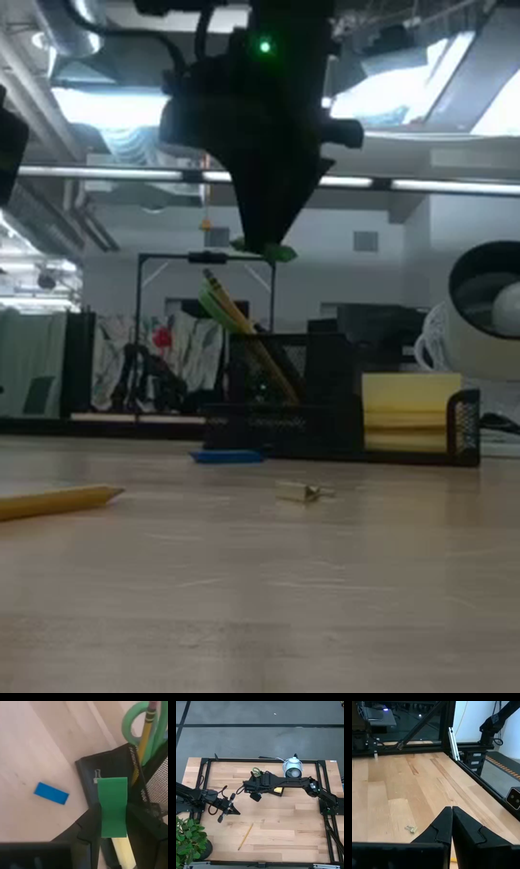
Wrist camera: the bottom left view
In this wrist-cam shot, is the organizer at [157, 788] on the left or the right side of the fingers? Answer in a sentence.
For alignment with the organizer at [157, 788], the direction of travel is right.
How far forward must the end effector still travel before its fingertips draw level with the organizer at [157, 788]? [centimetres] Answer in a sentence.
Along where the gripper points, the separation between its tips and the organizer at [157, 788] is 9.9 cm.
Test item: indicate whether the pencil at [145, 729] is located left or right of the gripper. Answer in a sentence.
Relative to my fingers, the pencil at [145, 729] is on my right.
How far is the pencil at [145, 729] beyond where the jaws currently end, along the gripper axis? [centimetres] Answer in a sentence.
The forward distance from the fingertips along the gripper's pointing direction to the pencil at [145, 729] is 6.4 cm.
